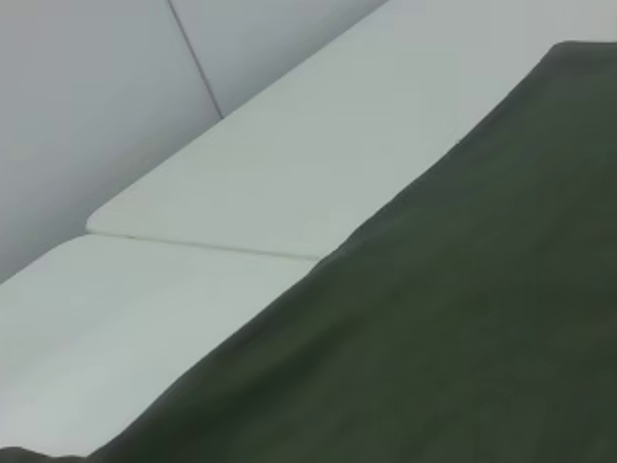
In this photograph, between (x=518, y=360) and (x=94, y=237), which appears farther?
(x=94, y=237)

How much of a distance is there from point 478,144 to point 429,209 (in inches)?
3.02

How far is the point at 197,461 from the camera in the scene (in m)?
0.559

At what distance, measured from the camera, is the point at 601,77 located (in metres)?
0.771

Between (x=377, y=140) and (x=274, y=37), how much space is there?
0.291 m

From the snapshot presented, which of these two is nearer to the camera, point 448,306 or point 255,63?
point 448,306

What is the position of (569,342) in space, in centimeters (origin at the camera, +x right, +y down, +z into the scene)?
(11.0, 4.7, 53.0)

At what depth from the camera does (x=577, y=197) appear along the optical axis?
0.645m

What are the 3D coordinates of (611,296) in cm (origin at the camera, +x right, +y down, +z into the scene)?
(13.2, 2.8, 55.0)

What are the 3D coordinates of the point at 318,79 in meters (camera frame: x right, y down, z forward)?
(0.008, -0.125, 1.013)

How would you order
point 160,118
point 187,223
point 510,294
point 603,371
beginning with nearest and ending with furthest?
point 603,371, point 510,294, point 187,223, point 160,118

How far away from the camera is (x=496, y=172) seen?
2.334 ft

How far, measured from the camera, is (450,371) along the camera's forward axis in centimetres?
54.7

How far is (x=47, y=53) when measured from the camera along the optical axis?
966 millimetres

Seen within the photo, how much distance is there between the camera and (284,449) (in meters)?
0.542

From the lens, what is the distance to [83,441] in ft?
2.044

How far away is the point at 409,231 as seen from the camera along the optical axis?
2.261 ft

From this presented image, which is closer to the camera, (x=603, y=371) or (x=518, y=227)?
(x=603, y=371)

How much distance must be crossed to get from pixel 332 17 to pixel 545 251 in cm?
56.6

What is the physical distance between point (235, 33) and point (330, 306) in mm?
481

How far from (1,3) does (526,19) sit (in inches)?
15.69

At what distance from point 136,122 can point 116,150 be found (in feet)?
0.099

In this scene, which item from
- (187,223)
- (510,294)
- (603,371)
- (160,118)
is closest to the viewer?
(603,371)
